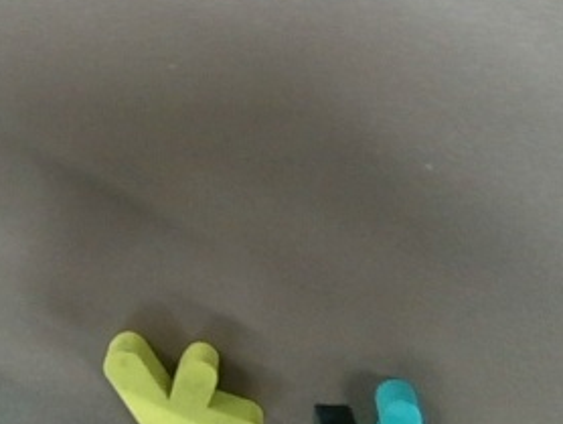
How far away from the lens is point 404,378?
172 mm

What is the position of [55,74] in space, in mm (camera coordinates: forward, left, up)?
(144, 43, 26)

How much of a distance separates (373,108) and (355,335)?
0.048 metres

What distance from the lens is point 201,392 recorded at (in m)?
0.165

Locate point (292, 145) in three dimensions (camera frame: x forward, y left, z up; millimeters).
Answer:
(152, -2, 13)

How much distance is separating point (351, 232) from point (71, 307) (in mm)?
60

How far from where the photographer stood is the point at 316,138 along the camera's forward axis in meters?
0.152

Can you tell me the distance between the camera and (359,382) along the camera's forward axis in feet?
0.565

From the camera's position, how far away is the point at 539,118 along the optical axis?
0.504ft

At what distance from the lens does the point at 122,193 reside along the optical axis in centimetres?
15.4

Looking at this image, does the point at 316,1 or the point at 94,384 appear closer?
the point at 316,1

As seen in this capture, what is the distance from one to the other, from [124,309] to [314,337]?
0.131 ft

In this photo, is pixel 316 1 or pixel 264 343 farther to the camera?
pixel 264 343

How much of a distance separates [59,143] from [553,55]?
0.310 ft

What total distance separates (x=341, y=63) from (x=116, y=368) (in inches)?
3.00

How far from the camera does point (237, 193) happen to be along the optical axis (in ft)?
0.510

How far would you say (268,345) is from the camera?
16.8 cm

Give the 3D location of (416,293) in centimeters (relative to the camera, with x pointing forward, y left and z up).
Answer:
(16.5, -2.7, -1.6)

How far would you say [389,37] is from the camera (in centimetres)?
14.6

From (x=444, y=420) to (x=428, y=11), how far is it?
87 mm
